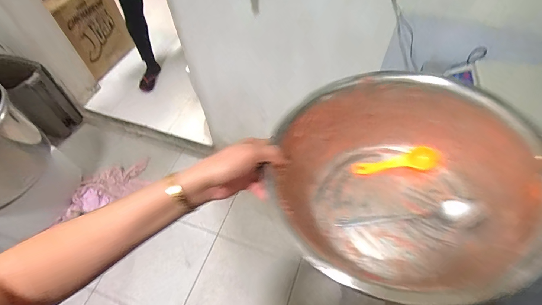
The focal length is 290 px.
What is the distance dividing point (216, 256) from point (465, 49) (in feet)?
3.882

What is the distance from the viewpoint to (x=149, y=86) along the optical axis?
1891mm

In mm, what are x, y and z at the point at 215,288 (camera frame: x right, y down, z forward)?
(-238, 578, 1246)

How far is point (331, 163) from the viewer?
46.1 cm

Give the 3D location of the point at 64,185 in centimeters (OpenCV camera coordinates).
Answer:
(-103.9, 16.6, 147.4)

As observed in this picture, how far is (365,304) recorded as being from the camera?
1.117 metres

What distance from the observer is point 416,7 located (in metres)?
0.682

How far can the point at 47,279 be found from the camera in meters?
0.285

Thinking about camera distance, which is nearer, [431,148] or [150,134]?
[431,148]

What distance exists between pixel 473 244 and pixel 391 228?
3.54 inches

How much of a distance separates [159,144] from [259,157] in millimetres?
1567

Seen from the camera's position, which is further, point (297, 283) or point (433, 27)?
point (297, 283)

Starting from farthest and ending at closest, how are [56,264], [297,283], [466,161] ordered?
[297,283] > [466,161] > [56,264]

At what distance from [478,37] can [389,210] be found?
58.0 cm

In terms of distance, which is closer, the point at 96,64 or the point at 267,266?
the point at 267,266

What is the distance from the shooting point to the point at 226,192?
1.134 ft

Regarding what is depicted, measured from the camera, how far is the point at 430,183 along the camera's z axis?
0.425 m

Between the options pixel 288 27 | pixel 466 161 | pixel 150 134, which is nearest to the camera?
pixel 466 161

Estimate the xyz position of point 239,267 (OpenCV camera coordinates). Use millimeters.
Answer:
(-141, 509, 1300)

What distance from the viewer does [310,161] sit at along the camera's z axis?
1.472 feet

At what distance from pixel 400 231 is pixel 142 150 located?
1.677 meters

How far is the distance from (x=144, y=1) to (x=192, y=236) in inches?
43.25

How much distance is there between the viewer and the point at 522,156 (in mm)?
312
